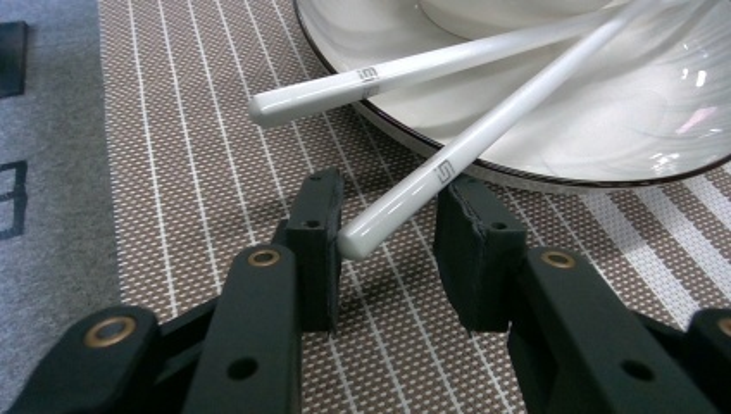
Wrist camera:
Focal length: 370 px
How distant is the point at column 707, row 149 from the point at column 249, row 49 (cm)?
about 17.1cm
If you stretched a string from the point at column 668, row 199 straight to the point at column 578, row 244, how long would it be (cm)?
about 4.6cm
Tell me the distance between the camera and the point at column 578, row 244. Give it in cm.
about 12.5cm
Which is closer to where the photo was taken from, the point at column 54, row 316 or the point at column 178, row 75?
the point at column 178, row 75
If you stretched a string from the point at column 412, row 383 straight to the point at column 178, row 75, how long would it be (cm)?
about 14.2cm
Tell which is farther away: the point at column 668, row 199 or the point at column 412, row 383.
the point at column 668, row 199
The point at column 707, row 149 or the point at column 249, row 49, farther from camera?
the point at column 249, row 49
